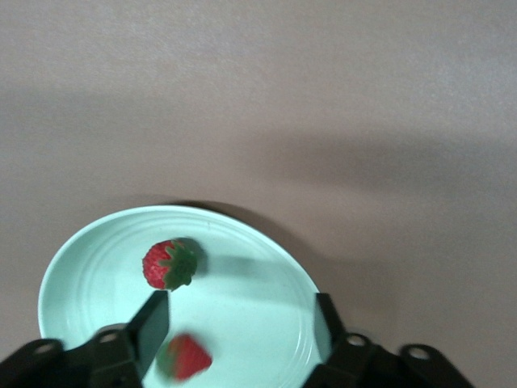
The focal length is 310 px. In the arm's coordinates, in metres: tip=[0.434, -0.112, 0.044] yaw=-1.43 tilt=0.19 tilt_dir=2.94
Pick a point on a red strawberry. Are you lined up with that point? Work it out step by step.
Red strawberry: pixel (191, 359)
Spot straight below the gripper: (249, 272)
Gap right in the picture ≈ -0.045 m
Gap up in the picture ≈ -0.069 m
Picture right, in the arm's axes = (cos(yaw), sin(yaw)) = (cos(-1.43), sin(-1.43)) = (0.140, -0.990)
Picture up, in the arm's axes = (-sin(yaw), cos(yaw)) = (0.990, 0.140)
Move = gap right × picture right + gap up × picture up = -0.045 × (0.140, -0.990) + (-0.069) × (0.990, 0.140) = (-0.075, 0.035) m
Goal = tip + move = (0.434, -0.112) + (-0.075, 0.035) = (0.359, -0.077) m
Length of the move = √((-0.075)² + 0.035²) = 0.083 m
Lined up (within 0.02 m)? 0.083 ≥ 0.02, so no
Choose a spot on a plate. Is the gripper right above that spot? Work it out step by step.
Plate: pixel (246, 305)
Spot straight below the gripper: (249, 272)
Gap right in the picture ≈ -0.003 m
Gap up in the picture ≈ -0.026 m
Picture right, in the arm's axes = (cos(yaw), sin(yaw)) = (cos(-1.43), sin(-1.43)) = (0.140, -0.990)
Picture up, in the arm's axes = (-sin(yaw), cos(yaw)) = (0.990, 0.140)
Move = gap right × picture right + gap up × picture up = -0.003 × (0.140, -0.990) + (-0.026) × (0.990, 0.140) = (-0.026, -0.001) m
Goal = tip + move = (0.434, -0.112) + (-0.026, -0.001) = (0.408, -0.113) m
Length of the move = √((-0.026)² + (-0.001)²) = 0.026 m
Lined up (within 0.02 m)? 0.026 ≥ 0.02, so no
